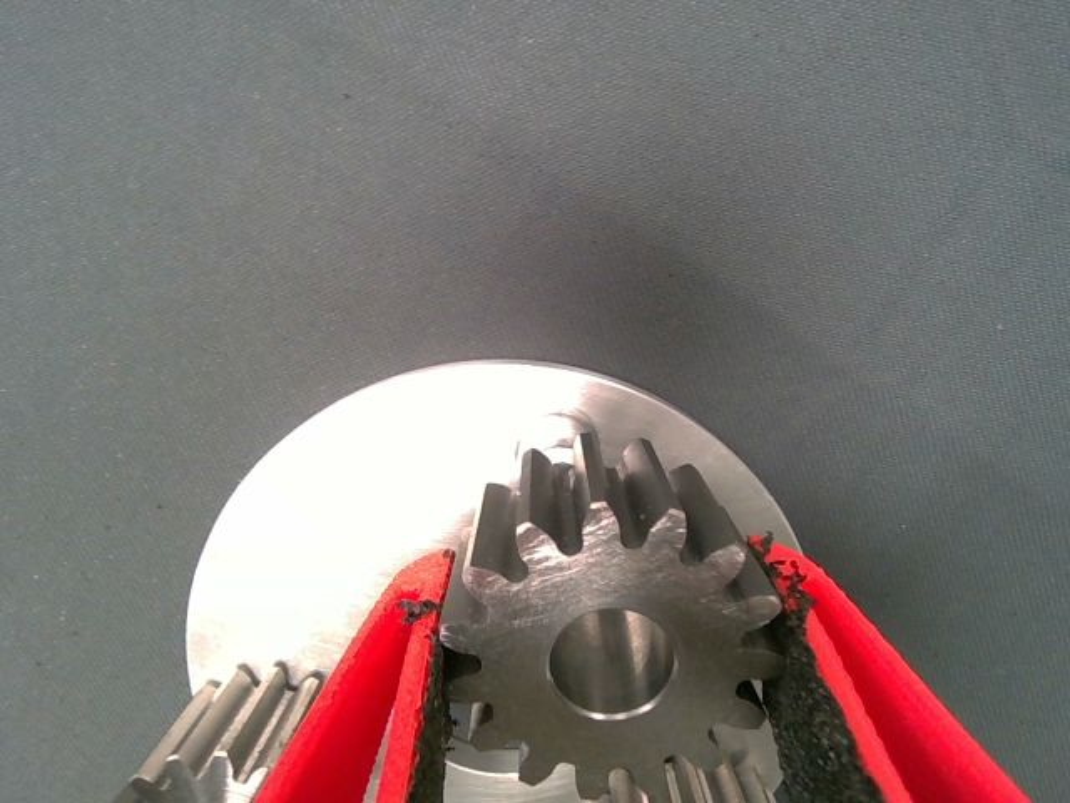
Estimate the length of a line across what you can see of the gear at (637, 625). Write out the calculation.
Real size ≈ 3.9 cm
Edges: (463, 578), (781, 664)
Apparent size = sqrt((781 - 463)^2 + (664 - 578)^2) = 329 px
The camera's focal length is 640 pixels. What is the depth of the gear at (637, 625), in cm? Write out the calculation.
Distance = focal length * real size / apparent size = 640 * 3.9 / 329 = 7.6 cm
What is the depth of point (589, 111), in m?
0.122
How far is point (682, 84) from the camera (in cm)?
12.1
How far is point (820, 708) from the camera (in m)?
0.068
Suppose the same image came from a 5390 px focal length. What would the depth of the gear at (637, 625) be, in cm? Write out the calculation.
Distance = focal length * real size / apparent size = 5390 * 3.9 / 329 = 63.9 cm
